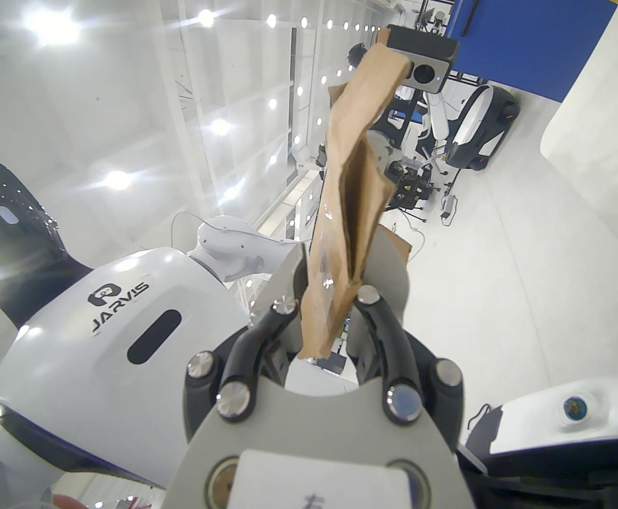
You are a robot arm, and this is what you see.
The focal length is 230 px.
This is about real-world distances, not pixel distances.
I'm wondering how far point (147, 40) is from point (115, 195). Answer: The Euclidean distance from point (115, 195) to point (147, 40) measures 226.5 cm.
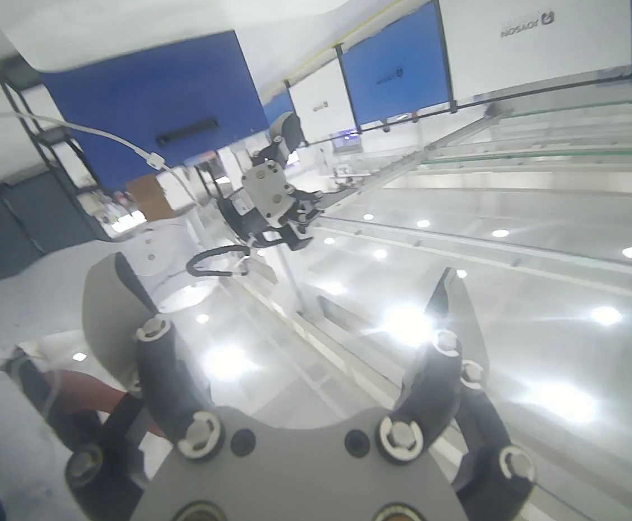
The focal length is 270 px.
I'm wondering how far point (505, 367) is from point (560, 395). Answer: The Euclidean distance from point (560, 395) to point (505, 367) measures 64.9 cm.
